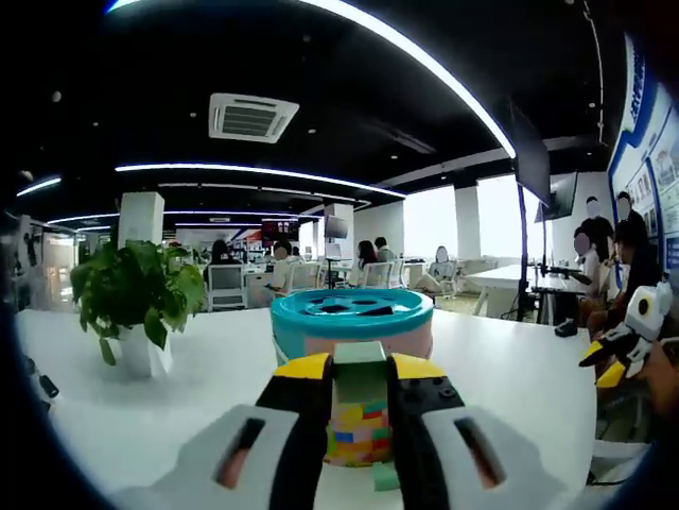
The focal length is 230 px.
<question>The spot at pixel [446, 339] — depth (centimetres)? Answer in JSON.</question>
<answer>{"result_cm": 58.9}</answer>
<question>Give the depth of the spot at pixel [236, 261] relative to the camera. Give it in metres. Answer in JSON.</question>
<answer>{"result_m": 2.390}</answer>
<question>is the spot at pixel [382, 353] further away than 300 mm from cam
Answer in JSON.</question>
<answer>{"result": false}</answer>
